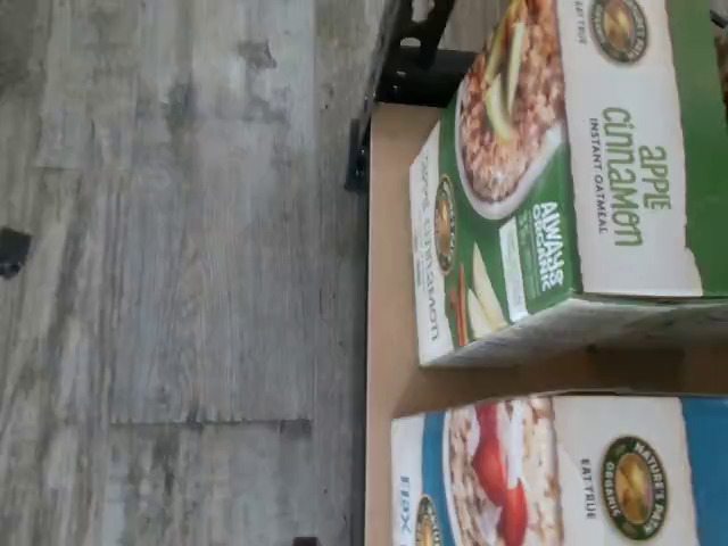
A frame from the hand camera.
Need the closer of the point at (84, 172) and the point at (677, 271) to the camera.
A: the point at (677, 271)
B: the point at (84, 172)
A: the point at (677, 271)

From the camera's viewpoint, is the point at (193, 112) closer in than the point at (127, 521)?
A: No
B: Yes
A: No

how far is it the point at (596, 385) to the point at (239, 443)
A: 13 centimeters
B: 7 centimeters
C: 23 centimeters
C: 23 centimeters

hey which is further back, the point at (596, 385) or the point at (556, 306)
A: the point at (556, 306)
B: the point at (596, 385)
B: the point at (596, 385)

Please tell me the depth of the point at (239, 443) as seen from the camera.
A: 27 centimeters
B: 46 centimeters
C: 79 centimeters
B: 46 centimeters

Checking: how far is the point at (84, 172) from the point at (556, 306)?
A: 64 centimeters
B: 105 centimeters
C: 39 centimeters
C: 39 centimeters

